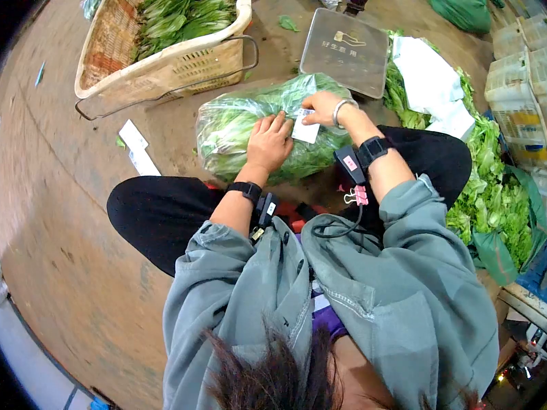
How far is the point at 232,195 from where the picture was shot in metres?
0.361

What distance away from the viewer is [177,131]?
2.159 ft

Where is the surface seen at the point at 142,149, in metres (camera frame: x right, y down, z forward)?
(-0.494, -0.205, 0.654)

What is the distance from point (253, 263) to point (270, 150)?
0.239 m

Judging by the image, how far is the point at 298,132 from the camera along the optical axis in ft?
1.404

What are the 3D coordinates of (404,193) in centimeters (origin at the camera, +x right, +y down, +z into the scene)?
(19.5, -1.7, 27.0)

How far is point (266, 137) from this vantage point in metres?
0.408

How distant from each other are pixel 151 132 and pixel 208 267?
0.640m

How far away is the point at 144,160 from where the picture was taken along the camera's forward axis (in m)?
0.660

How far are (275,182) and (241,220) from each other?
163 millimetres

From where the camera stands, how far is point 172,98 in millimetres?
597

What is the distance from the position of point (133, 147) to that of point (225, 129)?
485 mm

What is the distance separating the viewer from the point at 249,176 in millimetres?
389

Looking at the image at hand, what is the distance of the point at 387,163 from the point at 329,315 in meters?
0.243

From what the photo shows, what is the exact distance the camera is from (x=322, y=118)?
35.3 centimetres

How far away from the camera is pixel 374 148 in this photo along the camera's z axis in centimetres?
30.2

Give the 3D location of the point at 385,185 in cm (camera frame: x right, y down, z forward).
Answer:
(17.9, -3.1, 30.0)
